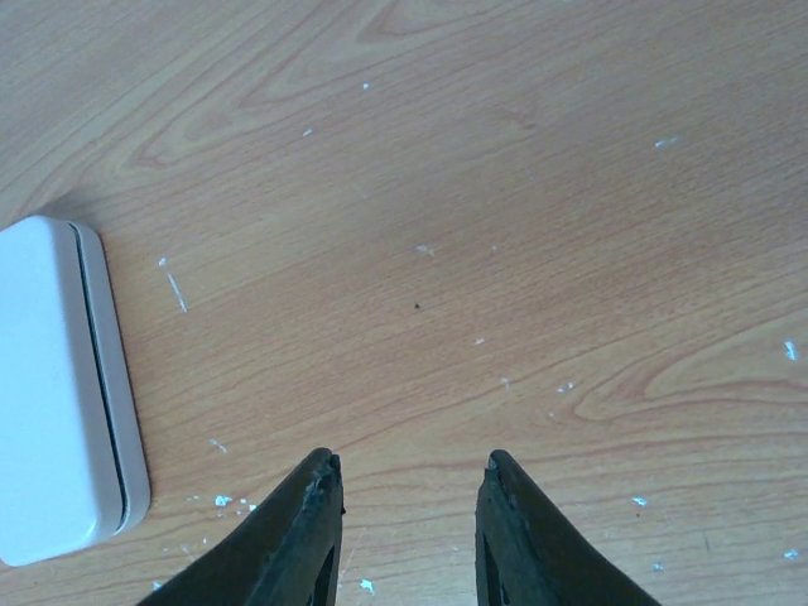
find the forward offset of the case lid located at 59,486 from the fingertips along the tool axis ~3.4 inches
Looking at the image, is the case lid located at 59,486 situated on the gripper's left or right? Left
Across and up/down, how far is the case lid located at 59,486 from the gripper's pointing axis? 6.3 inches to the left and 4.1 inches down
